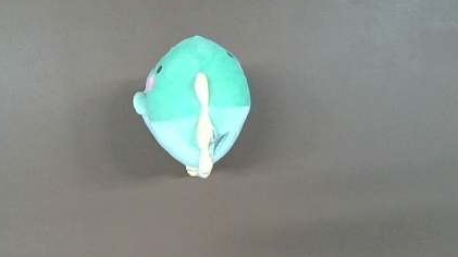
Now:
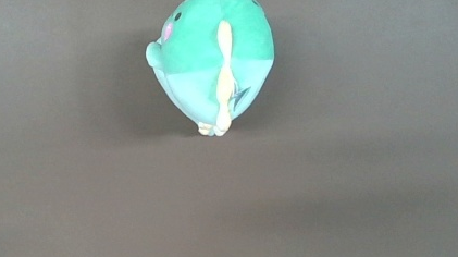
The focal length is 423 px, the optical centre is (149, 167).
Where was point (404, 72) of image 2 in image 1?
[381, 111]
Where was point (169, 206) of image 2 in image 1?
[162, 246]
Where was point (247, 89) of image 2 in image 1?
[225, 134]
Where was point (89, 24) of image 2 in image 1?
[82, 75]
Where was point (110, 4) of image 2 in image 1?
[100, 57]
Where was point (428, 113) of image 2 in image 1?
[407, 149]
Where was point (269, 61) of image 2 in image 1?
[245, 107]
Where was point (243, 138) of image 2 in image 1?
[232, 177]
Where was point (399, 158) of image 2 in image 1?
[384, 193]
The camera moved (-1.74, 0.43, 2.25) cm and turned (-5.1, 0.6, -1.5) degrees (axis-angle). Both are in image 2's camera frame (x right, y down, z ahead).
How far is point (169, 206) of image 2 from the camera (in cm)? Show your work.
Match in image 1: (162, 246)
Lens distortion: small
Corrected for the turn = (162, 246) rotated by (5.1, -0.6, 1.5) degrees = (156, 208)
Parallax in x = 156 - 169 = -13 px
Pixels from centre = 156 - 149 = 7 px
Depth = (focal length · move right - pixels from centre · move ahead) / parallax = (423 · (-1.74) - 7 · 2.25) / (-13) = (-736.02 - 15.75) / (-13) = -751.77 / (-13) = 57.8 cm
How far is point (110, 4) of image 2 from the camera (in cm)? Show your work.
Match in image 1: (100, 57)
Lens distortion: small
Corrected for the turn = (100, 57) rotated by (5.1, -0.6, 1.5) degrees = (98, 14)
Parallax in x = 98 - 110 = -12 px
Pixels from centre = 98 - 149 = -51 px
Depth = (focal length · move right - pixels from centre · move ahead) / parallax = (423 · (-1.74) - (-51) · 2.25) / (-12) = (-736.02 - (-114.75)) / (-12) = -621.27 / (-12) = 51.8 cm
